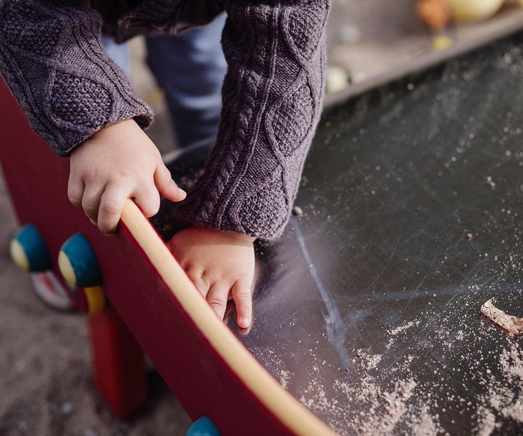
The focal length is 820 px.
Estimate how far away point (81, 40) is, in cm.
50.3
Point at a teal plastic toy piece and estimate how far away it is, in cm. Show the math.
Position in the image: (79, 263)
Edges: (69, 238), (90, 287)
Size in pixels = sqrt((90 - 69)^2 + (287 - 238)^2) = 53 px
Actual size ≈ 3.5 cm
Depth = focal length * actual size / size in pixels = 820 * 3.5 / 53 = 54.2 cm
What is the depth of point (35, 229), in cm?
64.5
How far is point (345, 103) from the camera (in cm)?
73.7
